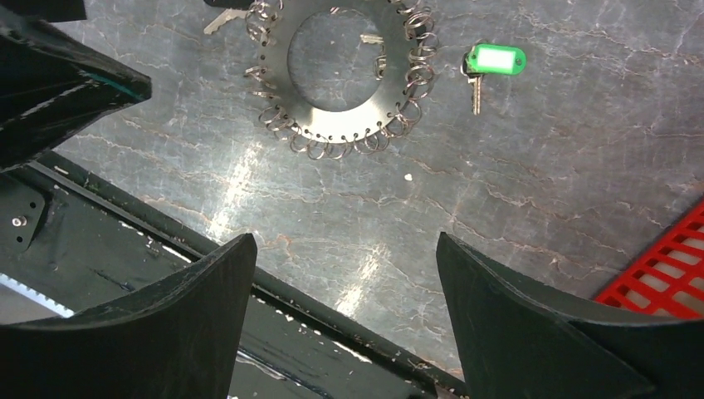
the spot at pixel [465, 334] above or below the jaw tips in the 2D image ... below
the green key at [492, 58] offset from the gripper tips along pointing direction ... 0.20 metres
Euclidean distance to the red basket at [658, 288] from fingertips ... 0.29 metres
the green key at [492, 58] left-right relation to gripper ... right
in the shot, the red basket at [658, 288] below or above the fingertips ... below
